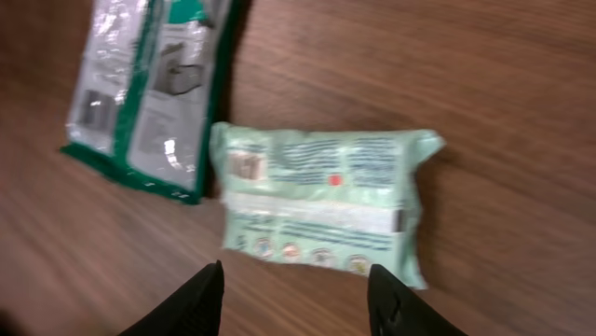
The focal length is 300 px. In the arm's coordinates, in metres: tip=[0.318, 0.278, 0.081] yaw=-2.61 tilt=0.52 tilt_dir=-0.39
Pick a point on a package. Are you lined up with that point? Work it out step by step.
Package: pixel (319, 196)
Where the gripper would land: (336, 231)
Error right in the picture ≈ -0.009 m
Error up in the picture ≈ 0.018 m
Picture right, in the arm's axes = (cos(yaw), sin(yaw)) = (cos(-2.61), sin(-2.61)) = (-0.862, -0.507)
Picture up, in the arm's axes = (-sin(yaw), cos(yaw)) = (0.507, -0.862)
Move = error right * picture right + error up * picture up = -0.009 * (-0.862, -0.507) + 0.018 * (0.507, -0.862) = (0.017, -0.011) m
Goal = tip + move = (0.318, 0.278) + (0.017, -0.011) = (0.335, 0.267) m
Length of the move = sqrt(0.017^2 + (-0.011)^2) = 0.02025 m
Lined up (within 0.02 m)? 0.02025 >= 0.02, so no
